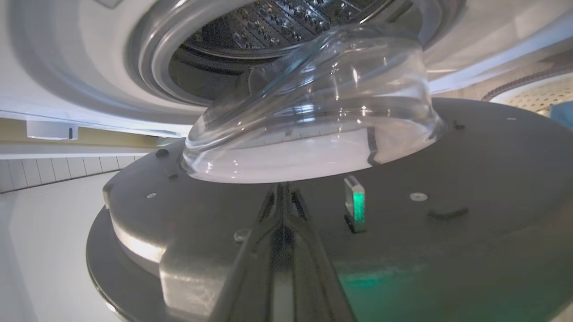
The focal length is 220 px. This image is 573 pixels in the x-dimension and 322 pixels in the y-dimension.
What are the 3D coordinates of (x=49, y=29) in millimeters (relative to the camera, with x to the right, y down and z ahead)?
(-158, -89, 137)

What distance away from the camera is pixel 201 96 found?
0.327 meters

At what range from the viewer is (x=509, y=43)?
0.247 m

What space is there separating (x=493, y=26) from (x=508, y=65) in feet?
0.575

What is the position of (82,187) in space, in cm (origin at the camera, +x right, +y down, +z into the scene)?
(-101.2, 13.0, 106.0)

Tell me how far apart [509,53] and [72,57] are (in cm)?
48.9

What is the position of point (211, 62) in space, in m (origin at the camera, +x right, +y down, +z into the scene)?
(-0.110, -0.146, 0.324)

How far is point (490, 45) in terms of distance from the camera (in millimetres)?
254

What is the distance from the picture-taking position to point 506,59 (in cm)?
29.8

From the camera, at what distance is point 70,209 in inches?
41.70

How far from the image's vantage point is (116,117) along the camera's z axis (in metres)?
0.335

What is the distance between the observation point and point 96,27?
14.4 centimetres

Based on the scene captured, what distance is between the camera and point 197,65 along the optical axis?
305mm

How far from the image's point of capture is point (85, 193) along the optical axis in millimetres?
1064
